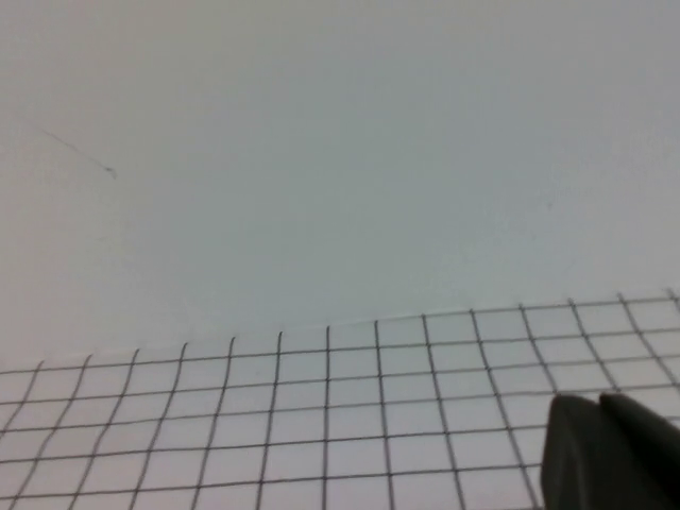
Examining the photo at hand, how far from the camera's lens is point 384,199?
62.9cm

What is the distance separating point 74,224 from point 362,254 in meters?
0.286

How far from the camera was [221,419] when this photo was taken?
1.924ft

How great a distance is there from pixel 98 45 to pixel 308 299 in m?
0.310

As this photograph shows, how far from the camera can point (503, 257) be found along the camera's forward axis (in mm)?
664

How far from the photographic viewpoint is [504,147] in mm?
605

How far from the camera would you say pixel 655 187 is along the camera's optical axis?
629 millimetres

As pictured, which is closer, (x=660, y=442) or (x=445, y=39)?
(x=660, y=442)

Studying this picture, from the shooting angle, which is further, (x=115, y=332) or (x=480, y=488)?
(x=115, y=332)

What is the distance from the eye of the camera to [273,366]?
65.0 centimetres

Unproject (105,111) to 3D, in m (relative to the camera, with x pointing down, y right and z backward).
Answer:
(-0.140, -0.206, -0.577)

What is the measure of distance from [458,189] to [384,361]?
0.601 ft

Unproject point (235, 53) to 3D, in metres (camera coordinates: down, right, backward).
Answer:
(-0.184, -0.088, -0.554)

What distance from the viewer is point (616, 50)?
563 millimetres

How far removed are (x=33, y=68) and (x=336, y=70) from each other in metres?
0.259

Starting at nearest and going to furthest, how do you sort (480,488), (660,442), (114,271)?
(660,442), (480,488), (114,271)

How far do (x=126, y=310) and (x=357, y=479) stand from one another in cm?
32.6

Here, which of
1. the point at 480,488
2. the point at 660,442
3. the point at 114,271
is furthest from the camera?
the point at 114,271

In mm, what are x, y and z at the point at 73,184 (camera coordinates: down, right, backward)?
(-80, -250, -615)

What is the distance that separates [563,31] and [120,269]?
0.474 m

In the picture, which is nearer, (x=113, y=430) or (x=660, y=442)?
(x=660, y=442)

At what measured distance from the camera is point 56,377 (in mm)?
677

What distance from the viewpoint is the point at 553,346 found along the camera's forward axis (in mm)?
624
